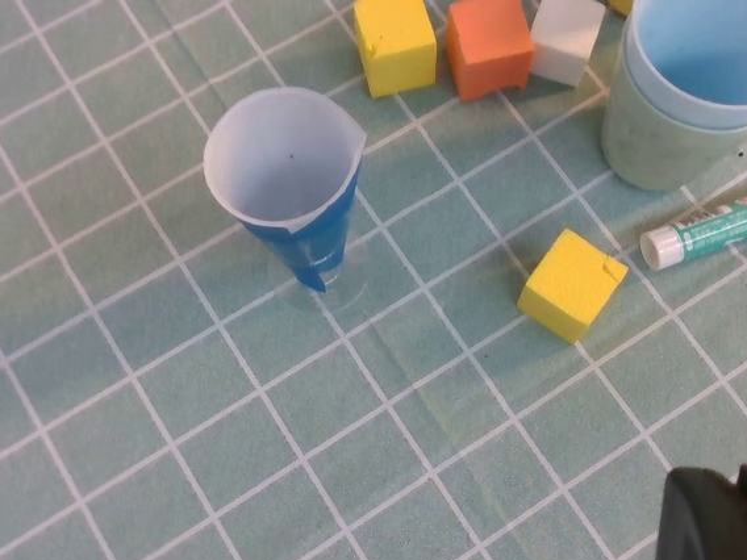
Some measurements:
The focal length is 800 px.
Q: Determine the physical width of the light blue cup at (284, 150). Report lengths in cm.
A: The light blue cup at (284, 150) is approximately 5.9 centimetres in width.
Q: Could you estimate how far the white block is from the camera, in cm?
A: In this image, the depth of the white block is roughly 41.1 centimetres.
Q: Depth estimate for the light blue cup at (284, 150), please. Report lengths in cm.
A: The camera's distance to the light blue cup at (284, 150) comes out to 32.2 centimetres.
